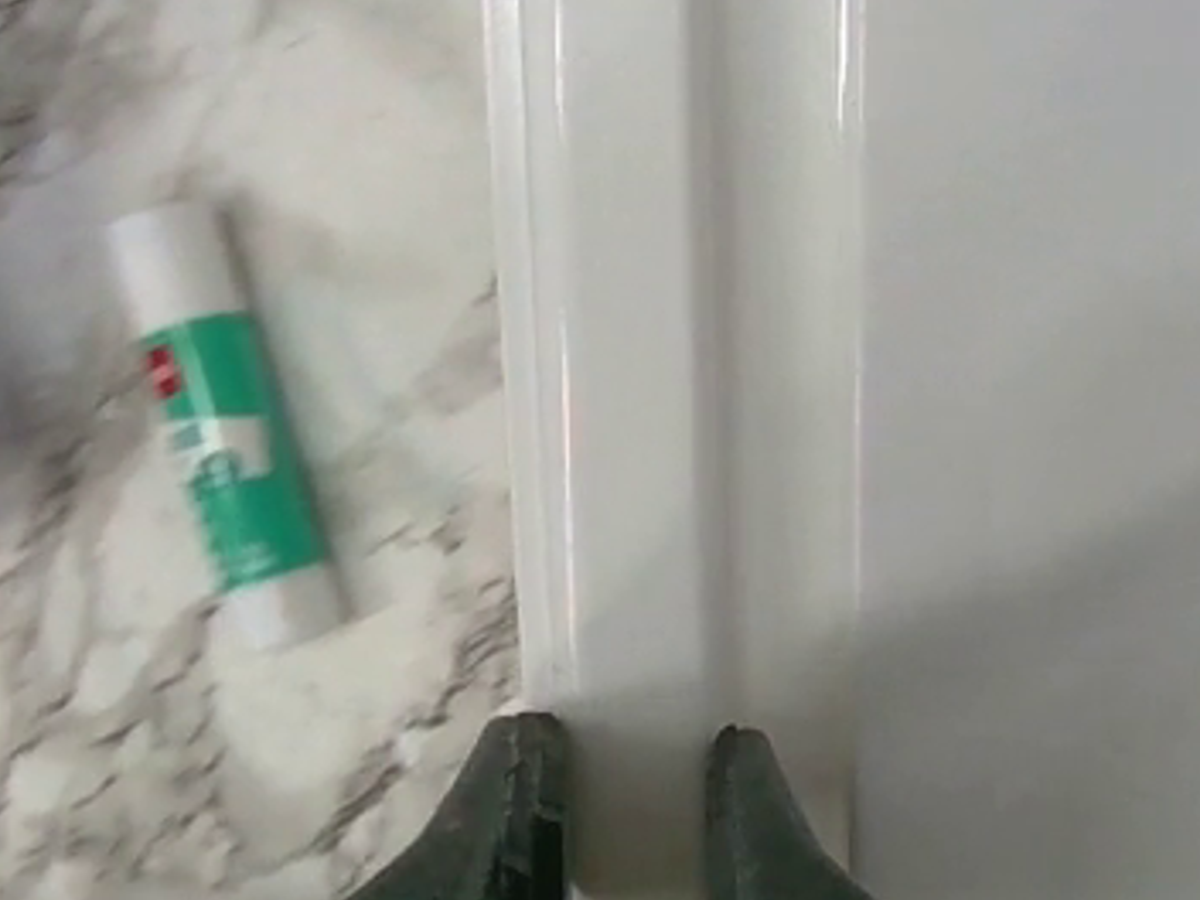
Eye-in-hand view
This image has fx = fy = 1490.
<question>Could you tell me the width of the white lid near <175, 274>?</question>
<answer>2.0 cm</answer>
